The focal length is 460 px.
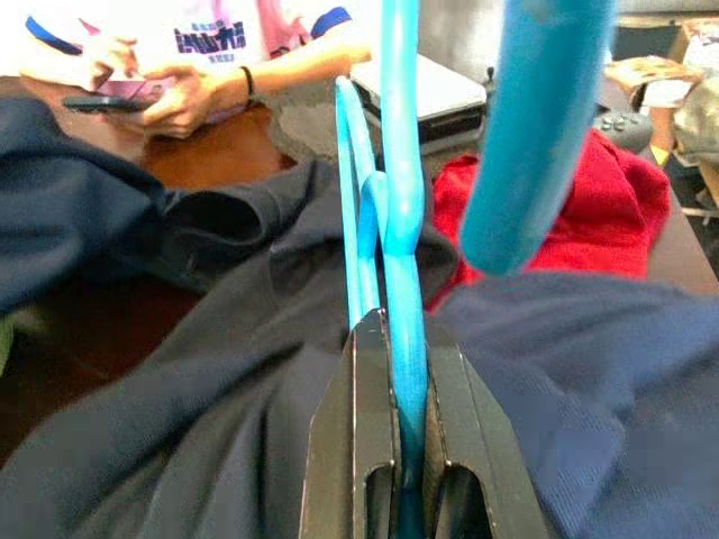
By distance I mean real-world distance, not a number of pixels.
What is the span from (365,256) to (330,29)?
65.6 cm

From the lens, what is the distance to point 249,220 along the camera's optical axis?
0.318 metres

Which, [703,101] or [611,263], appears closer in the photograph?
[611,263]

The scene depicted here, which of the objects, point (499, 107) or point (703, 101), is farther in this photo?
point (703, 101)

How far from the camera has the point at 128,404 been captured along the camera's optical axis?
0.183m

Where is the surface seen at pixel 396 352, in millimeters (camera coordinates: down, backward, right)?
(15, -79, 7)

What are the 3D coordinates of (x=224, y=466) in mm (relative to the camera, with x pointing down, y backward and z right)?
(71, -158, -46)

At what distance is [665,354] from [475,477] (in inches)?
6.17

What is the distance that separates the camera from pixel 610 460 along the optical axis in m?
0.135

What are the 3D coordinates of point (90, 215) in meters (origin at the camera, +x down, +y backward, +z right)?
(-0.027, -0.260, -0.153)

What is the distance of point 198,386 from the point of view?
0.197m

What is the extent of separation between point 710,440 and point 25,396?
13.60 inches

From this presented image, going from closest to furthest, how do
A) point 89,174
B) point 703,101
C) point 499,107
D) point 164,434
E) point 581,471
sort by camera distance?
point 499,107, point 581,471, point 164,434, point 89,174, point 703,101

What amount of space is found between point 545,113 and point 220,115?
59.3cm

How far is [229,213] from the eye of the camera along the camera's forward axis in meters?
0.323

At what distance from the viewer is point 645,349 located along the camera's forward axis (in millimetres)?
177

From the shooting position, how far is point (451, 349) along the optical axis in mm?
86

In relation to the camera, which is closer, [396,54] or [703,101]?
[396,54]

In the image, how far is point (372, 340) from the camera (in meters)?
0.087

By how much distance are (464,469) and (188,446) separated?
0.148 metres

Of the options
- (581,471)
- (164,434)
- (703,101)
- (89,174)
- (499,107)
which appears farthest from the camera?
(703,101)

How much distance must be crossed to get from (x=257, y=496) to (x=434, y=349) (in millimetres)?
100

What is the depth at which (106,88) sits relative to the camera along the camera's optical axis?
0.627 meters
